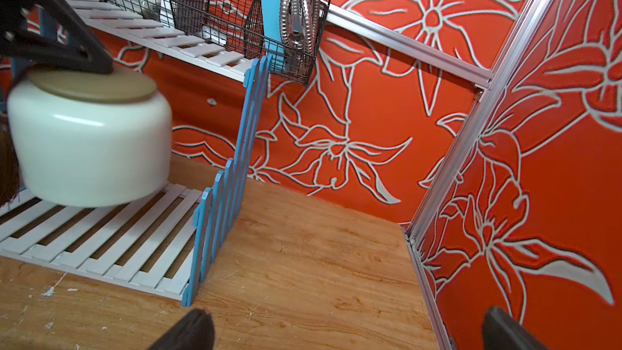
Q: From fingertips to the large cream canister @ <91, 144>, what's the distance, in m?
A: 0.309m
